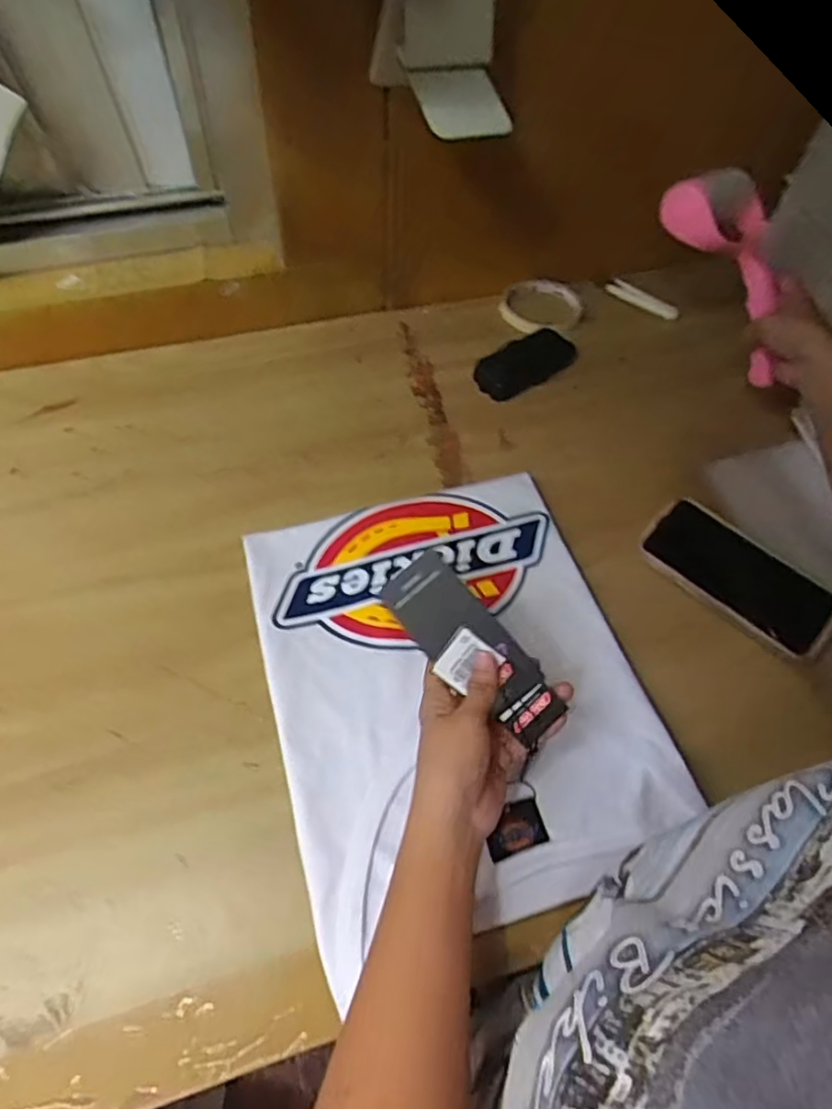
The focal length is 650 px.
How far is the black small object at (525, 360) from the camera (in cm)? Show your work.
Opposite edges: (480, 392), (569, 340)
True size ≈ 10.5 cm
Size in the image = √((569 − 480)² + (392 − 340)²) = 103 px
Depth = focal length × true size / size in the image = 650 × 10.5 / 103 = 66.3 cm
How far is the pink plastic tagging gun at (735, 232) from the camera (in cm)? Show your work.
Opposite edges: (667, 189), (775, 382)
True size ≈ 19.2 cm
Size in the image = √((775 − 667)² + (382 − 189)²) = 221 px
Depth = focal length × true size / size in the image = 650 × 19.2 / 221 = 56.5 cm
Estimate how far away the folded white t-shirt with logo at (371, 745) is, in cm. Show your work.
Opposite edges: (329, 517), (529, 917)
True size ≈ 33.0 cm
Size in the image = √((529 − 329)² + (917 − 517)²) = 447 px
Depth = focal length × true size / size in the image = 650 × 33.0 / 447 = 48.0 cm
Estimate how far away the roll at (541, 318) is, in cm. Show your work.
Opposite edges: (498, 307), (584, 308)
True size ≈ 9.5 cm
Size in the image = √((584 − 498)² + (308 − 307)²) = 86 px
Depth = focal length × true size / size in the image = 650 × 9.5 / 86 = 71.8 cm
